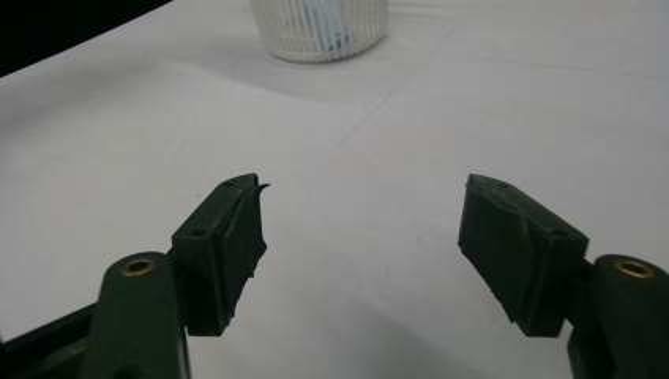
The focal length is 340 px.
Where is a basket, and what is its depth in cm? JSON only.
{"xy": [319, 27], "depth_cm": 27.6}
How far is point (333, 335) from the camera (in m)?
0.134
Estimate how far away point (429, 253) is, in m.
0.152
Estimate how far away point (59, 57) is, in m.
0.459
